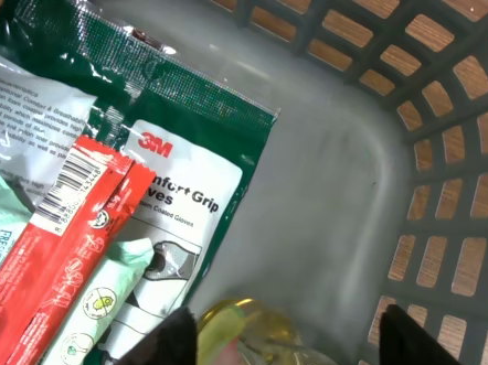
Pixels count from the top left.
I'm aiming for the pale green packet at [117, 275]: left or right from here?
left
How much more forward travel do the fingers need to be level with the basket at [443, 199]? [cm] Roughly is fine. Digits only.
10
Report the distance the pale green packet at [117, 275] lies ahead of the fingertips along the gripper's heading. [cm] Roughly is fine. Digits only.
5
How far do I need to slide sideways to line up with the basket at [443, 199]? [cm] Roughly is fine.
8 to the right
